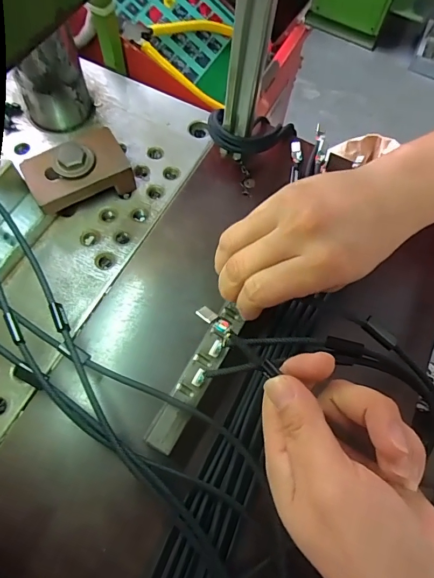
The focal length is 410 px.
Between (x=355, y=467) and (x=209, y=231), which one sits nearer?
(x=355, y=467)

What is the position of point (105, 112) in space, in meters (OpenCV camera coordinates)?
(-0.102, -0.161, 0.373)

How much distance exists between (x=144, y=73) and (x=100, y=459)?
36.5 cm

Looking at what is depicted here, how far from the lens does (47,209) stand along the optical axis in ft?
1.002

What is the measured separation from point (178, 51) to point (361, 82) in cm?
154.7

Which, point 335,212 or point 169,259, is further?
point 169,259

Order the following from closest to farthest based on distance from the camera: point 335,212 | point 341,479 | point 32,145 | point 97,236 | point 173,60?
1. point 341,479
2. point 335,212
3. point 97,236
4. point 32,145
5. point 173,60

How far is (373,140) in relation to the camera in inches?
32.73

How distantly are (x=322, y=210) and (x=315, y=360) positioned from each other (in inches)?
3.18

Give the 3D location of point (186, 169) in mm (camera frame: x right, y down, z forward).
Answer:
(-26, -102, 349)

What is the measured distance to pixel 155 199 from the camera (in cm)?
33.7

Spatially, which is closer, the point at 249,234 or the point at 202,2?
the point at 249,234

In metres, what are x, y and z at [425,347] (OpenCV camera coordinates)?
(0.171, 0.048, 0.335)

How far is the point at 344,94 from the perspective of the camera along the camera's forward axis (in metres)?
1.706

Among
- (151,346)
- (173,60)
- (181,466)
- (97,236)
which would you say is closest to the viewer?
(181,466)

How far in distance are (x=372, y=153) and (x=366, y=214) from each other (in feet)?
2.344

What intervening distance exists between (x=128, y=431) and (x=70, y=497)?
4.9 cm

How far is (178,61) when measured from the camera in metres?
0.451

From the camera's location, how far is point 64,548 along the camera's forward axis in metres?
0.232

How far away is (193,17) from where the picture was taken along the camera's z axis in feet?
1.547

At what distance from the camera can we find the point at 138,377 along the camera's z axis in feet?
0.911

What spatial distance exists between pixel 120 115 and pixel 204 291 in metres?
0.190

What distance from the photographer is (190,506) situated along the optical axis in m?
0.233
